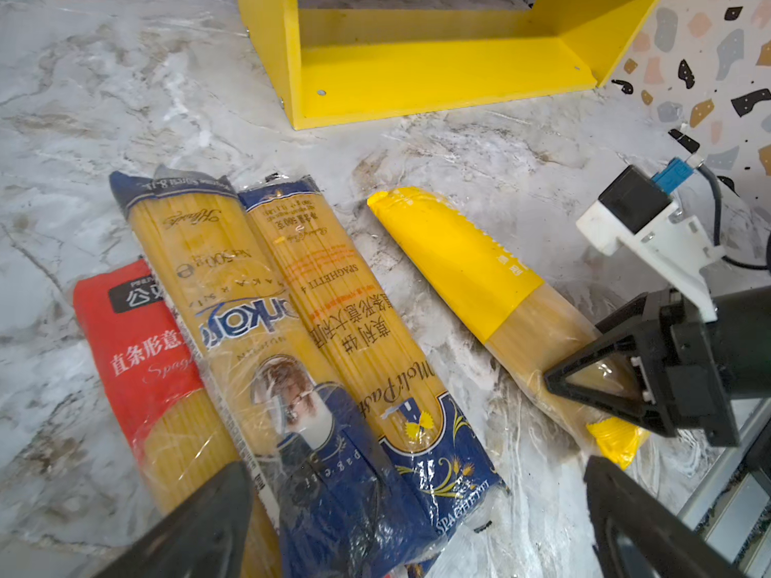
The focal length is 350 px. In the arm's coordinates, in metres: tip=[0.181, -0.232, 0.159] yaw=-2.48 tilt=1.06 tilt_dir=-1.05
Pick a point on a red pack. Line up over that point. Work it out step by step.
Red pack: pixel (148, 369)
Where the gripper would land: (369, 507)
Gap right in the image ≈ -0.129 m
Gap up in the image ≈ 0.064 m
Image right, in the arm's axes = (cos(yaw), sin(yaw)) = (cos(-2.48), sin(-2.48)) = (-0.789, -0.614)
Image up, in the arm's axes = (-sin(yaw), cos(yaw)) = (0.614, -0.789)
Move = gap right × image right + gap up × image up = -0.129 × (-0.789, -0.614) + 0.064 × (0.614, -0.789) = (0.141, 0.029) m
Target = tip + move = (0.181, -0.232) + (0.141, 0.029) = (0.322, -0.203) m
Distance to move = √(0.141² + 0.029²) = 0.144 m
Already lined up (within 0.02 m)? 0.144 ≥ 0.02, so no
